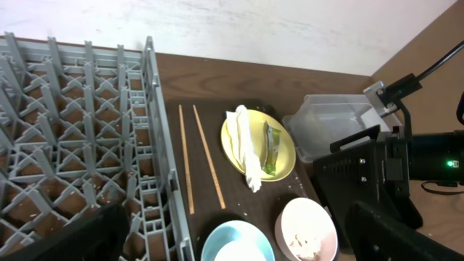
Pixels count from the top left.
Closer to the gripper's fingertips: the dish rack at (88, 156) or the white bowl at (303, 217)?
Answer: The dish rack
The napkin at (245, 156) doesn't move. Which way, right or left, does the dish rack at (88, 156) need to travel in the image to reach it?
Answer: Right
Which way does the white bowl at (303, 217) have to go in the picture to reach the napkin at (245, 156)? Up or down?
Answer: Up
